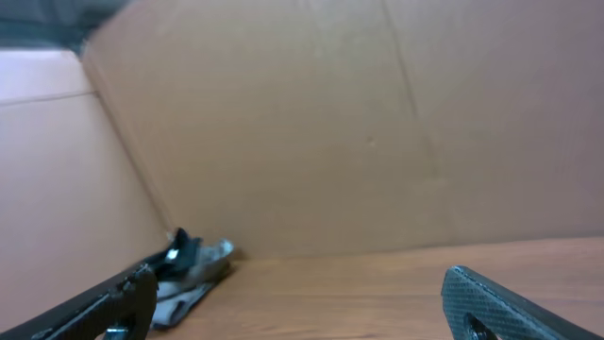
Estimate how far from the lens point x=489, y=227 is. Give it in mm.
Point x=489, y=227 sits about 577mm away.

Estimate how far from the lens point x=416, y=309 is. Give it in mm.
Point x=416, y=309 sits about 466mm away.

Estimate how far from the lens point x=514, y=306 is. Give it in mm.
Point x=514, y=306 sits about 66mm away.

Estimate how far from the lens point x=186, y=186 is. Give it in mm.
Point x=186, y=186 sits about 936mm away.

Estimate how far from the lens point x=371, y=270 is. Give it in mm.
Point x=371, y=270 sits about 621mm away.

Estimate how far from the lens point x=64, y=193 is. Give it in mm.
Point x=64, y=193 sits about 865mm away.

